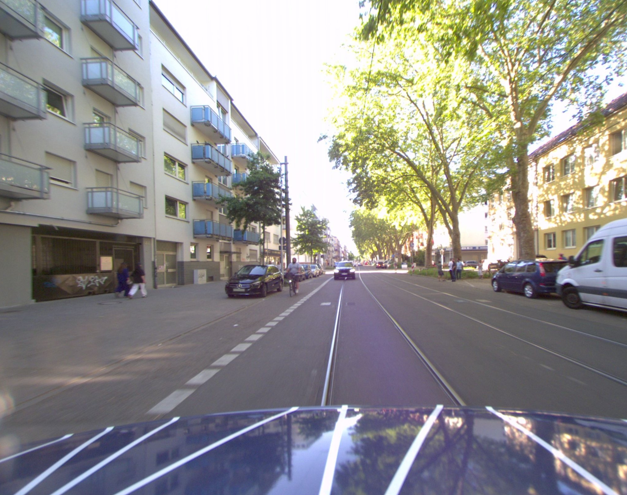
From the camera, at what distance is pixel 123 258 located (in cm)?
1770

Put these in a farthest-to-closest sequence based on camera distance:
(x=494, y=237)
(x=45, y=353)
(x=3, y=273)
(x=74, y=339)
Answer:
(x=494, y=237)
(x=3, y=273)
(x=74, y=339)
(x=45, y=353)

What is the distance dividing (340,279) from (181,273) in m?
12.8

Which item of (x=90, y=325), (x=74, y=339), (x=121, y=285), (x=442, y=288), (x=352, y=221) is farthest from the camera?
(x=352, y=221)

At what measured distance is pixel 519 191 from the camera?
47.7 ft

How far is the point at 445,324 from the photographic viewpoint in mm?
6993

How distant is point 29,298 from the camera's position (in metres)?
11.5

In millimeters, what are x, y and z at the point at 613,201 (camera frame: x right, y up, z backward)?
(23683, 3646, -19738)

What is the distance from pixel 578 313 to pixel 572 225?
23.1 meters

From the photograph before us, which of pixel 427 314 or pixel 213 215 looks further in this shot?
pixel 213 215

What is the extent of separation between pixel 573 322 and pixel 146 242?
1958 centimetres

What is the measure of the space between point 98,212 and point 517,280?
59.9 feet

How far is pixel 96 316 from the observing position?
385 inches

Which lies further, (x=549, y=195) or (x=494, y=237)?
(x=494, y=237)

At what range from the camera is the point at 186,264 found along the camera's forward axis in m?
20.7

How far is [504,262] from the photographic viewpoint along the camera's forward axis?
107ft

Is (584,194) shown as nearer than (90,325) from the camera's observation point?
No

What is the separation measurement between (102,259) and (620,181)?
34385mm

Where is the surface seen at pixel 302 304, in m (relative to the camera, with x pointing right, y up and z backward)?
(-0.36, -2.38, -11.54)

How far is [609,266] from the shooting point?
6455mm

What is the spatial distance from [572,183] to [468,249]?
2995 centimetres

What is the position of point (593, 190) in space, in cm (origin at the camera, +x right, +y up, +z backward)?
(2426, 492, -2197)

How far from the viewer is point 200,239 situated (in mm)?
22517
